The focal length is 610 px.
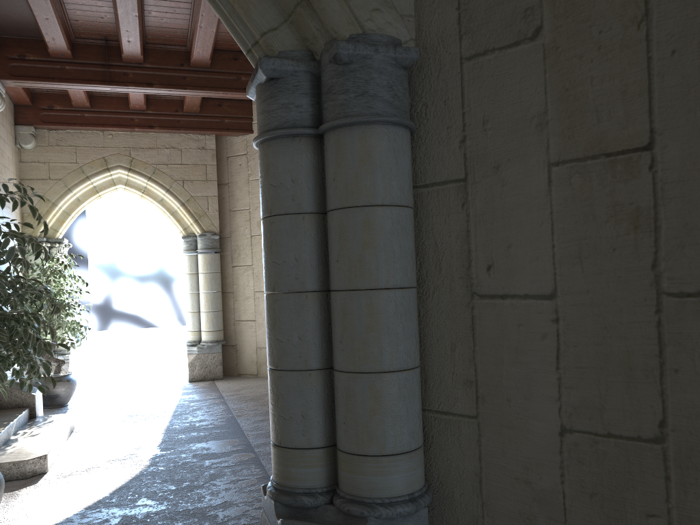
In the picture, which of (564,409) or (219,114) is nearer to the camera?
(564,409)

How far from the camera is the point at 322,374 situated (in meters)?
1.80

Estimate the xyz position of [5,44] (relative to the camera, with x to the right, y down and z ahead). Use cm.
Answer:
(-293, -210, 515)

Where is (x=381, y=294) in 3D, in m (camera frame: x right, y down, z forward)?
(0.09, 0.01, 1.68)

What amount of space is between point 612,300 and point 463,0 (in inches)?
36.8

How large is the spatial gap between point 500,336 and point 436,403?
0.31m

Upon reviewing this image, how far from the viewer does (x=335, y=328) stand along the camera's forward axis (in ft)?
5.75

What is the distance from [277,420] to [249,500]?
4.74ft

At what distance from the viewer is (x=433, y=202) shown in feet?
5.93

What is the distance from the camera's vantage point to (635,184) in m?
1.41

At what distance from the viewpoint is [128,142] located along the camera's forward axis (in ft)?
22.9

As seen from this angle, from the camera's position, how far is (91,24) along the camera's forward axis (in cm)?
505

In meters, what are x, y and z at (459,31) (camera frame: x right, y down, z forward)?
(0.31, -0.74, 1.72)

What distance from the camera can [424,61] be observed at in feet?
5.94

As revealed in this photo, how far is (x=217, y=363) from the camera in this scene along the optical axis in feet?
23.8

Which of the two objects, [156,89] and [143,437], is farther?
[156,89]

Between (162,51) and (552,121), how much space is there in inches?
193

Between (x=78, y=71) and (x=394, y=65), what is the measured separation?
4.60 metres

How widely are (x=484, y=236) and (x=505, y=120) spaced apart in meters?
0.31

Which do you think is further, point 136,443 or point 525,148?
point 136,443

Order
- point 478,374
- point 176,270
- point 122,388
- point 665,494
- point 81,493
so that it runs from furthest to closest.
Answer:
point 176,270, point 122,388, point 81,493, point 478,374, point 665,494

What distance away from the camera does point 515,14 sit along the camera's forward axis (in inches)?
63.1

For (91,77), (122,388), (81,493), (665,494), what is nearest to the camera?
(665,494)
